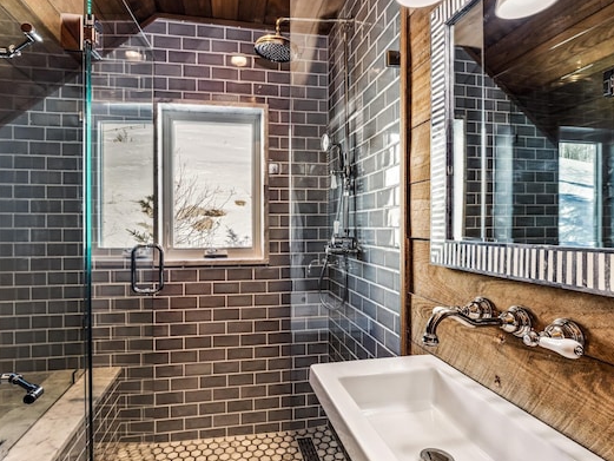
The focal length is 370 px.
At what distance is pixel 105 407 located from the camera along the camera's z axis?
175 centimetres

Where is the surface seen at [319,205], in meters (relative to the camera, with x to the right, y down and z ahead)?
(0.07, -0.14, 2.16)

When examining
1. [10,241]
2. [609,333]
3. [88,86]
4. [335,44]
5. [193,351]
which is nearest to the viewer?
[609,333]

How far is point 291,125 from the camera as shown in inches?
90.5

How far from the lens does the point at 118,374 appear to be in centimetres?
193

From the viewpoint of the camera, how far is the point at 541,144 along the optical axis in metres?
0.92

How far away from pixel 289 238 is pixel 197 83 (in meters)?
1.20

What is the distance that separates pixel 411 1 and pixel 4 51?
1517mm

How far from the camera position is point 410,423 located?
1.11 meters

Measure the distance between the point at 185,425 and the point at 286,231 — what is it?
56.8 inches

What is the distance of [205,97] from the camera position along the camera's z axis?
243 cm

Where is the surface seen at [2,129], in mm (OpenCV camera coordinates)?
(-1150, -383, 1346)

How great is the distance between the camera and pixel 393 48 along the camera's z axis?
1627 mm

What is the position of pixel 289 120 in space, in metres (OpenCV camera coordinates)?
(-0.12, -0.73, 2.47)

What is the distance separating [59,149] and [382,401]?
67.2 inches

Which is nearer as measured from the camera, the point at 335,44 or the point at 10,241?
the point at 10,241

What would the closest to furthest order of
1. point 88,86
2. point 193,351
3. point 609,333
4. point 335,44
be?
point 609,333 < point 88,86 < point 335,44 < point 193,351

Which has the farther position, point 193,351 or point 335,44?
point 193,351

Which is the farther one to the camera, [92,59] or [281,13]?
[281,13]

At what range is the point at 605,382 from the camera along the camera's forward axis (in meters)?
0.75

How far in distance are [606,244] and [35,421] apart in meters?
1.99

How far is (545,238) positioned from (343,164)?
132 centimetres

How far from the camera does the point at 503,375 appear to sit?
101 centimetres
